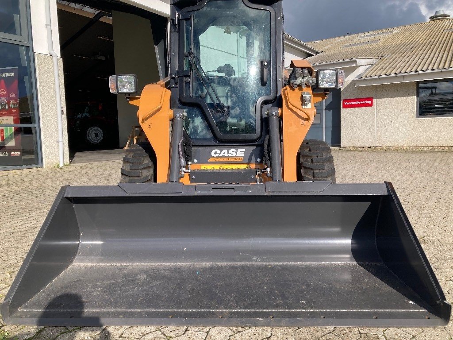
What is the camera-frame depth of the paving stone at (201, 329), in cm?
229.3
